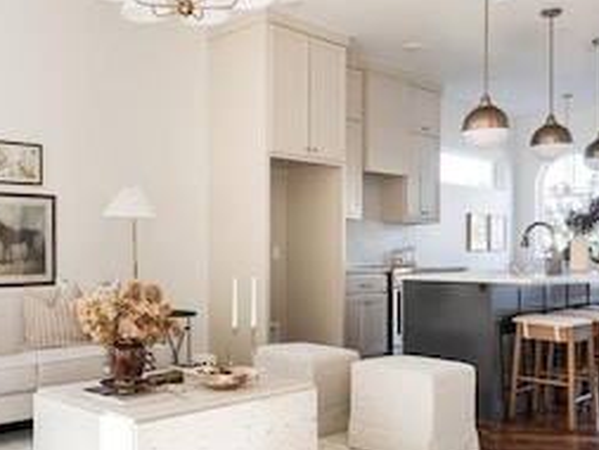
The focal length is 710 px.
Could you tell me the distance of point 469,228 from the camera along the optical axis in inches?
393

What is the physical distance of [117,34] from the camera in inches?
218

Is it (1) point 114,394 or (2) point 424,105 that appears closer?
(1) point 114,394

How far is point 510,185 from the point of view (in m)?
11.0

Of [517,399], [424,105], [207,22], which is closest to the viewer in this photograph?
[207,22]

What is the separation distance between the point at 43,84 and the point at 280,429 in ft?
10.6

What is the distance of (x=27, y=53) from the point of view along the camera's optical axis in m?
4.91

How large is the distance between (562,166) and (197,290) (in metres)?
6.79

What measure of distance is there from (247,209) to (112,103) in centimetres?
138

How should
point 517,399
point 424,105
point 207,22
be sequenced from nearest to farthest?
1. point 207,22
2. point 517,399
3. point 424,105

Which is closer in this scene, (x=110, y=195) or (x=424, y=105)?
(x=110, y=195)

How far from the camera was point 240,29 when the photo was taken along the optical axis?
593 centimetres

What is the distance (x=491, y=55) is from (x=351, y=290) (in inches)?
107

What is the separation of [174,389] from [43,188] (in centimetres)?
250

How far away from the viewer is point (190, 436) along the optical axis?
278cm

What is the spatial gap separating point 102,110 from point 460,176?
5822 millimetres

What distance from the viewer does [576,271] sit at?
20.1 feet

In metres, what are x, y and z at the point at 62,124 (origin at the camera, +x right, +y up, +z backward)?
(-1.79, 0.76, -5.11)

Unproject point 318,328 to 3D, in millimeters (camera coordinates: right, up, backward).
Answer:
(129, -937, -6502)

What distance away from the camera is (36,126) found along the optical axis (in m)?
4.94

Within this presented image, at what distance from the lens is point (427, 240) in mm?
9149

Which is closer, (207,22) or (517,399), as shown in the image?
(207,22)

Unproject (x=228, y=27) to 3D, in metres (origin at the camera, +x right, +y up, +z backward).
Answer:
(-0.63, 1.65, -5.98)
